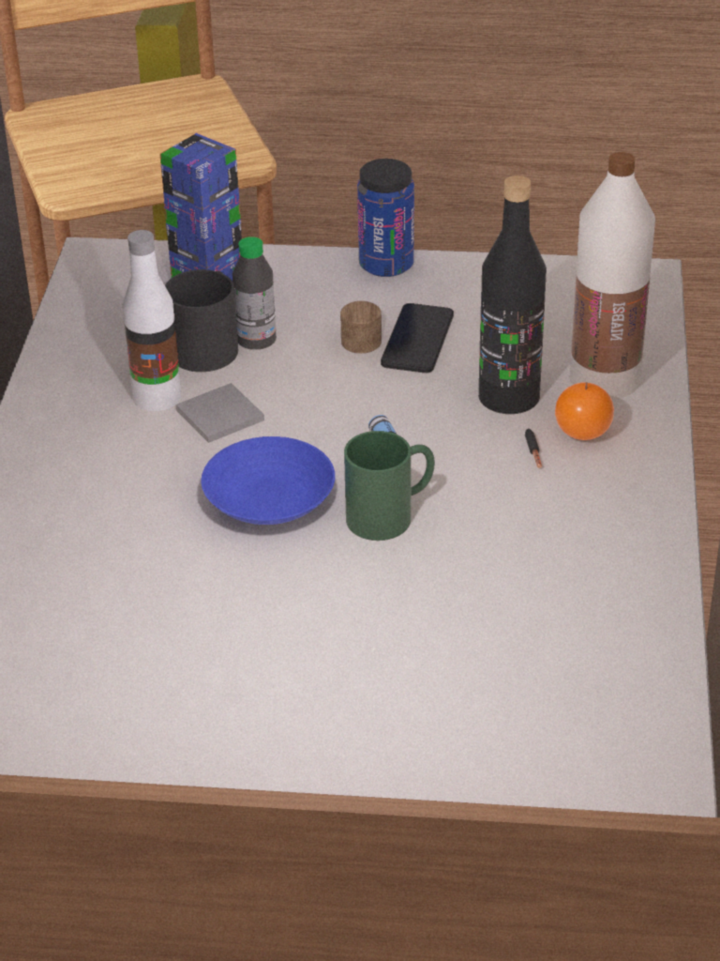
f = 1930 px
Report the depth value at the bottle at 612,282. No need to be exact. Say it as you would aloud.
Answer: two hundred twenty-seven centimetres
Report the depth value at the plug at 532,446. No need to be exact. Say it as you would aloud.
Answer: two hundred twenty-eight centimetres
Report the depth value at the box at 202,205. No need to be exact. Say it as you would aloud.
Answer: two hundred forty-five centimetres
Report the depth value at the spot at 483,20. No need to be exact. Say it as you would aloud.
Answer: five hundred three centimetres
